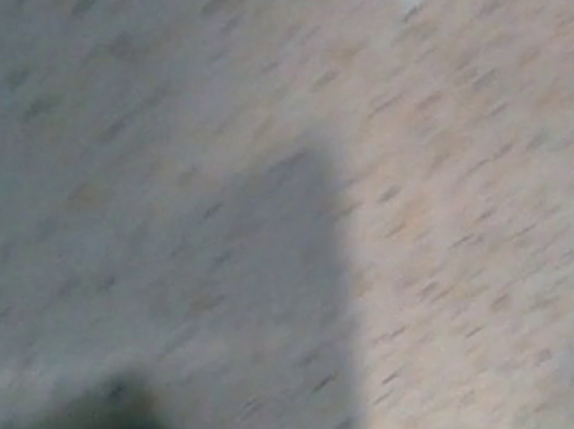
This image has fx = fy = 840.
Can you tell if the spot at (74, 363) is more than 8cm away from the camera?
yes
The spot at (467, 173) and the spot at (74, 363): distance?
approximately 8.8cm
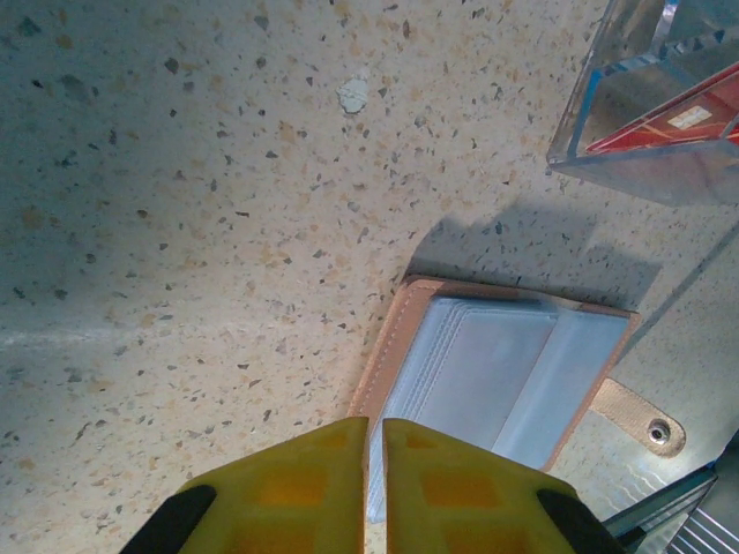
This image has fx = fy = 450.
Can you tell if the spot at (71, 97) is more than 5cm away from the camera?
yes
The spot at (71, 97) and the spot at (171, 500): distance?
approximately 7.0cm
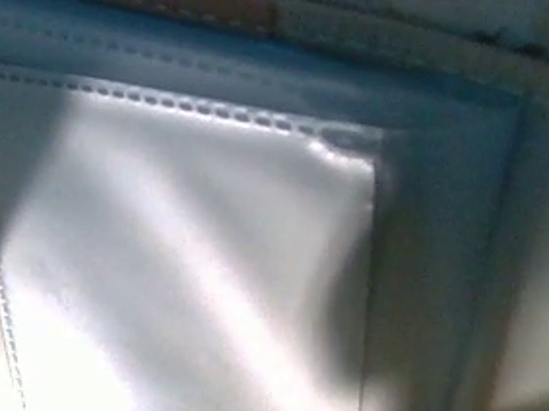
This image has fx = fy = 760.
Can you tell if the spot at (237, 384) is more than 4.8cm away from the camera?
yes
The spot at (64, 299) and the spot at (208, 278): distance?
approximately 2.5cm
